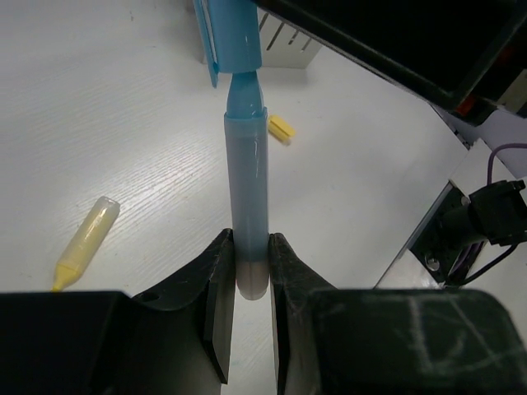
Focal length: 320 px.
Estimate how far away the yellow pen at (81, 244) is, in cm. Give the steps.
True size ≈ 2.4 cm
Edge pixels: (72, 238), (94, 252)
Size in pixels = √((94 - 72)² + (252 - 238)²) = 26 px
Distance = focal length × true size / size in pixels = 320 × 2.4 / 26 = 29.5 cm
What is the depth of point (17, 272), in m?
0.28
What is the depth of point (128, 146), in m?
0.37
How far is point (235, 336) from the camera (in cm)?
9.5
